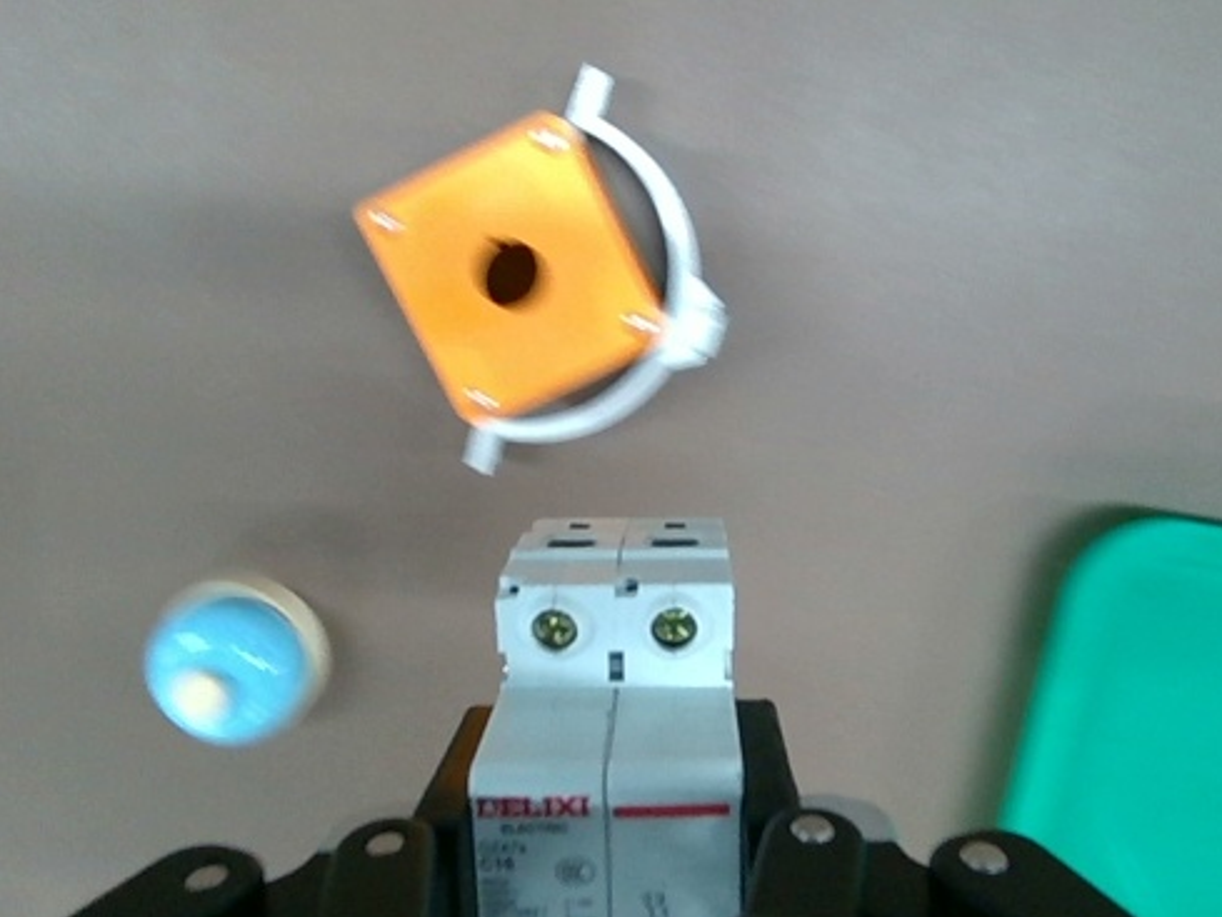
Does the blue knob measure wider than 4 cm across? Return a boolean.
Answer:
true
Please work out how wide the orange box is. (Unit: cm) Tell me briefly.
Answer:
The width of the orange box is 7.5 cm.
Need to know the nearer one: the blue knob or the circuit breaker. Use a full sentence.
Answer:
In the depth comparison of the blue knob and the circuit breaker, the closer one is the circuit breaker.
